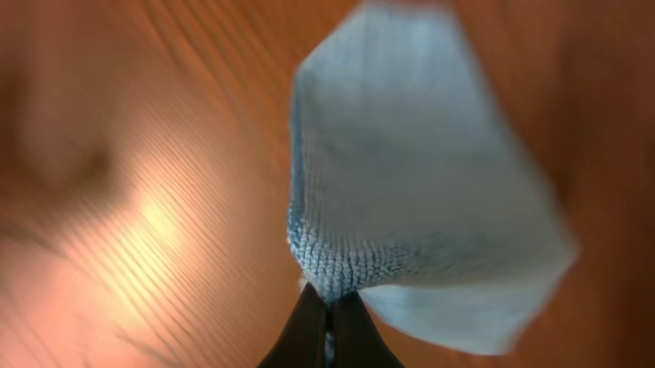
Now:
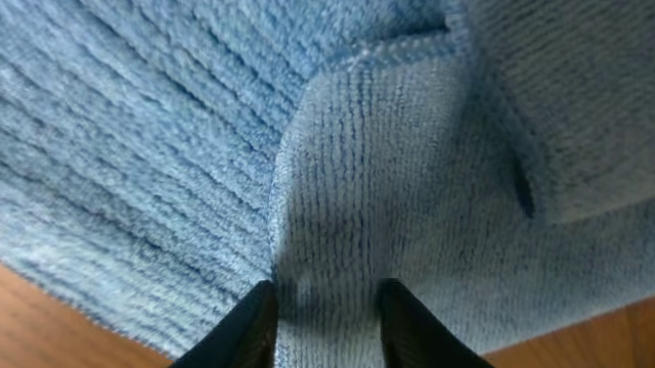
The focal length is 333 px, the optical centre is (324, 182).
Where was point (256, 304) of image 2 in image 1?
on the gripper
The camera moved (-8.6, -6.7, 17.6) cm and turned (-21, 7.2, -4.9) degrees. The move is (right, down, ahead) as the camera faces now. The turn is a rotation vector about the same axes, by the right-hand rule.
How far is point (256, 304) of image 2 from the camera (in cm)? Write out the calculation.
In image 1: it moves with the camera, so can't triangulate
Depth by eye ≈ 7.7 cm
